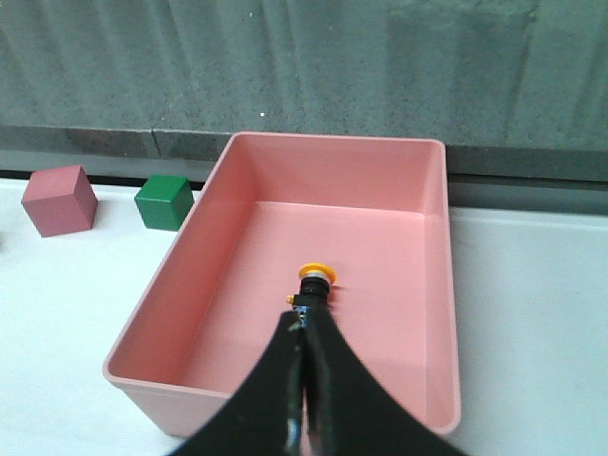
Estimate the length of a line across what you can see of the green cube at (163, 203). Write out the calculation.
Real size ≈ 6.5 cm
Opposite edges: (162, 229), (166, 176)
Apparent size = √((166 - 162)² + (229 - 176)²) = 53 px
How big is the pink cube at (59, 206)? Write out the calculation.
Real size ≈ 8.0 cm
Opposite edges: (53, 168), (64, 233)
Apparent size = √((64 - 53)² + (233 - 168)²) = 66 px
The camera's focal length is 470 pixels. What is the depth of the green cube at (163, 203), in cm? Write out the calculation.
Distance from the camera = focal length · real size / apparent size = 470 · 6.5 / 53 = 57.6 cm
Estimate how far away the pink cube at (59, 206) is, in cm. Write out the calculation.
Distance from the camera = focal length · real size / apparent size = 470 · 8.0 / 66 = 57.0 cm
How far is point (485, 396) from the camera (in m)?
0.40
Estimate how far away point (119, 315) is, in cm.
48.0
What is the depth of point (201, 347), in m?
0.44
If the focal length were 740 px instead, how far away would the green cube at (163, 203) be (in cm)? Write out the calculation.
Distance from the camera = focal length · real size / apparent size = 740 · 6.5 / 53 = 90.8 cm
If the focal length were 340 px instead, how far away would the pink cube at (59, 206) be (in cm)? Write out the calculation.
Distance from the camera = focal length · real size / apparent size = 340 · 8.0 / 66 = 41.2 cm
